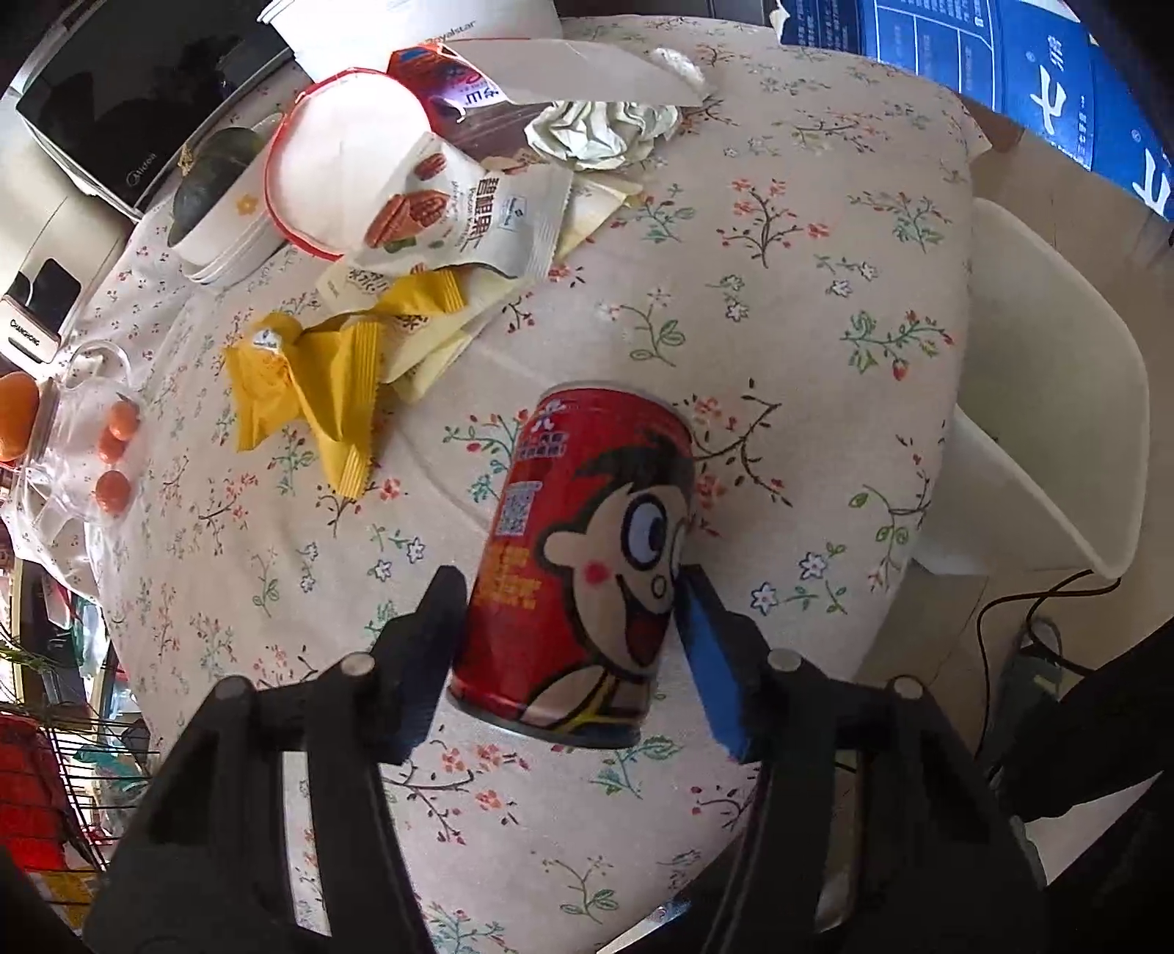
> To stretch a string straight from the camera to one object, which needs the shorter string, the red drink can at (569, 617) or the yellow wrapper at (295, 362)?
the red drink can
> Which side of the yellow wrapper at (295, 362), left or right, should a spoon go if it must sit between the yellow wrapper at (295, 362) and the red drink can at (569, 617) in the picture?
right
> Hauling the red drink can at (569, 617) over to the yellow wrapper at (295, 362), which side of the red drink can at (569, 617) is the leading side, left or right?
left
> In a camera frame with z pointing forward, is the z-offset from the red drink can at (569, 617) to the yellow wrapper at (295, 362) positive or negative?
positive
